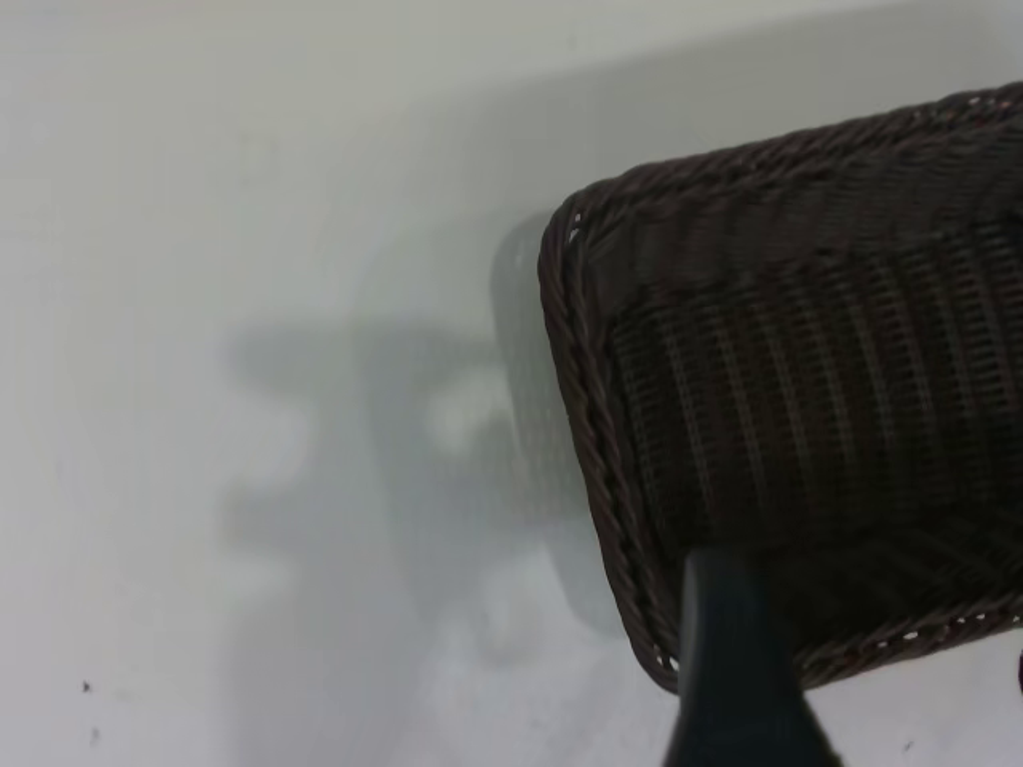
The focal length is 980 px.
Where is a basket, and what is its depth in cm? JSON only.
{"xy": [801, 366], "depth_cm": 44.9}
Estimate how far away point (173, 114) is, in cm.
43.4
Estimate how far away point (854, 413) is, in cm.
45.1
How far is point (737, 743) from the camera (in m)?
0.08
